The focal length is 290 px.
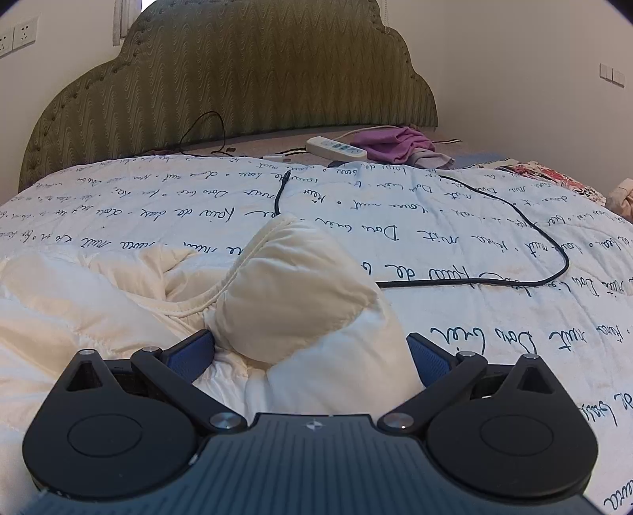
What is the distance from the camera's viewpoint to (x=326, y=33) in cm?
93.3

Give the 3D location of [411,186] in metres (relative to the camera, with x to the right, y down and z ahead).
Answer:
(0.141, -0.112, 0.394)

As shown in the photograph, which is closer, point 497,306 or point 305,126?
point 497,306

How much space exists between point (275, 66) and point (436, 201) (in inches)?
34.98

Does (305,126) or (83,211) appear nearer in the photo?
(83,211)

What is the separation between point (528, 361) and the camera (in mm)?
72

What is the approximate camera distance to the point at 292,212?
0.998 feet

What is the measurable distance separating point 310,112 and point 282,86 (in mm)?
175

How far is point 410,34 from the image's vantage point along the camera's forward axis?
121.3 cm

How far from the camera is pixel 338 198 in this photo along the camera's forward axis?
34.9 cm

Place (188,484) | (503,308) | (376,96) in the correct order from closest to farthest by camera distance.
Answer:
(188,484)
(503,308)
(376,96)

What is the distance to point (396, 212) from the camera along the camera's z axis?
0.32 m

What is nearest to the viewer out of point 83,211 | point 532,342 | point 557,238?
point 532,342

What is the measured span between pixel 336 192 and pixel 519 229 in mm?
239

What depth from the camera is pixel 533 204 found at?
13.67 inches

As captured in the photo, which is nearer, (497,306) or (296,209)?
(497,306)

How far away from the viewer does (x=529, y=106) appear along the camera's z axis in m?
1.18

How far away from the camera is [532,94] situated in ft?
3.71

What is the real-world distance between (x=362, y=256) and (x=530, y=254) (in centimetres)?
19.1

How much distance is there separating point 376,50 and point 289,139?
0.70 m

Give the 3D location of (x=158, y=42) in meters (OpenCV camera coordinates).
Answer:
(-0.465, -0.675, 0.609)

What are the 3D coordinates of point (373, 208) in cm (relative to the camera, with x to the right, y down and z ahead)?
(7.0, -6.4, 32.8)

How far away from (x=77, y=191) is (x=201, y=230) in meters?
0.33
